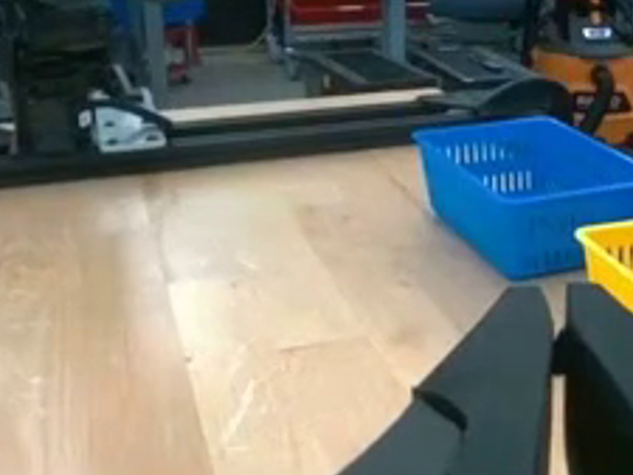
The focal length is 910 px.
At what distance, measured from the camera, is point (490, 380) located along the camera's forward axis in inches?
3.04

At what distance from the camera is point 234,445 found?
345 millimetres

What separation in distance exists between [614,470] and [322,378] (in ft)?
0.998

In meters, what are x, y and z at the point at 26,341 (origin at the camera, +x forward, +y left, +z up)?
(0.420, 0.122, -0.043)

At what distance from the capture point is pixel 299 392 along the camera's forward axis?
1.226 feet

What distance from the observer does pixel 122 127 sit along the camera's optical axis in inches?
25.59

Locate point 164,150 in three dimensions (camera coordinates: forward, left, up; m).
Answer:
(0.617, 0.096, 0.058)

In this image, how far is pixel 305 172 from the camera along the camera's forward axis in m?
0.583

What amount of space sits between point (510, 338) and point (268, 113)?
601 millimetres

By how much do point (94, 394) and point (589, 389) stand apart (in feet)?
1.033

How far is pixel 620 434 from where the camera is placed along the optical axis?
0.077 meters

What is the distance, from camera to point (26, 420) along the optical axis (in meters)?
0.370

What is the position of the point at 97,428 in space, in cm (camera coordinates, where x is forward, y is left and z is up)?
(35.8, 7.8, -6.9)

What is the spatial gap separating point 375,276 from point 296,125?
0.235 m

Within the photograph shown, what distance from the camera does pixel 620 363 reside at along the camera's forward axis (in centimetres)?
8.0

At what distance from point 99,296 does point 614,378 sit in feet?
1.277

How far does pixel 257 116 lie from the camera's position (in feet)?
2.201

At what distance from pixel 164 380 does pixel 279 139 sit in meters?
0.277
